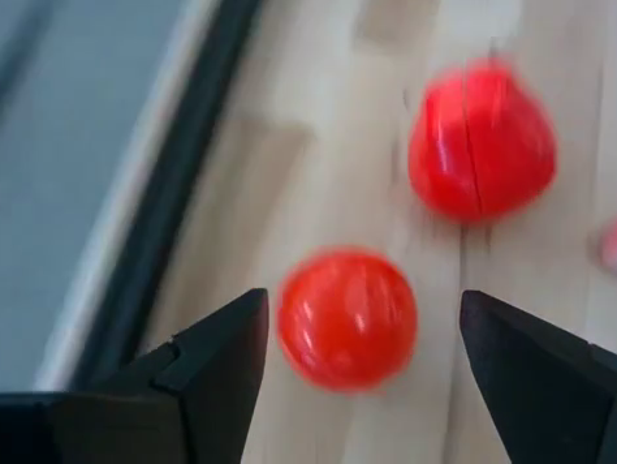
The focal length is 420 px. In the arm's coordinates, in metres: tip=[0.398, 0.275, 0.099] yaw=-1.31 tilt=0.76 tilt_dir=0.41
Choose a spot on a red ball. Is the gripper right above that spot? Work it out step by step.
Red ball: pixel (348, 306)
Where the gripper would land: (373, 334)
Gap right in the image ≈ -0.008 m
Gap up in the image ≈ 0.008 m
Image right, in the arm's axes = (cos(yaw), sin(yaw)) = (cos(-1.31), sin(-1.31)) = (0.258, -0.966)
Image up, in the arm's axes = (-sin(yaw), cos(yaw)) = (0.966, 0.258)
Move = gap right × image right + gap up × image up = -0.008 × (0.258, -0.966) + 0.008 × (0.966, 0.258) = (0.006, 0.010) m
Target = tip + move = (0.398, 0.275) + (0.006, 0.010) = (0.404, 0.285) m
Length of the move = √(0.006² + 0.010²) = 0.012 m
Lined up (within 0.02 m)? 0.012 < 0.02, so yes
